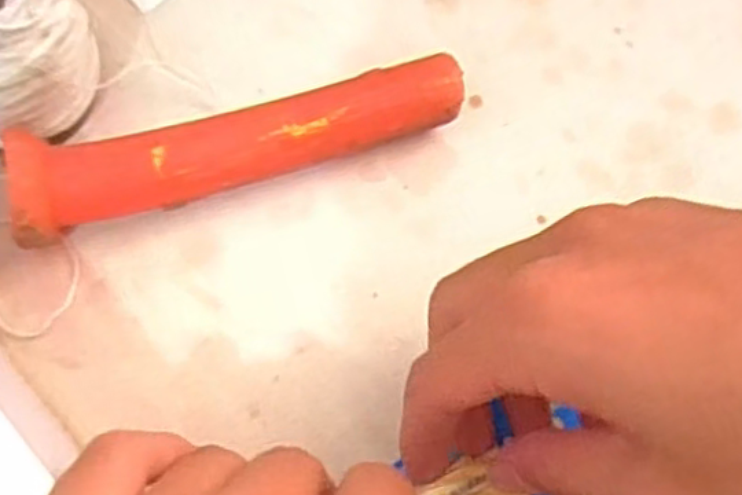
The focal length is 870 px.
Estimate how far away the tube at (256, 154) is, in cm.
28.3
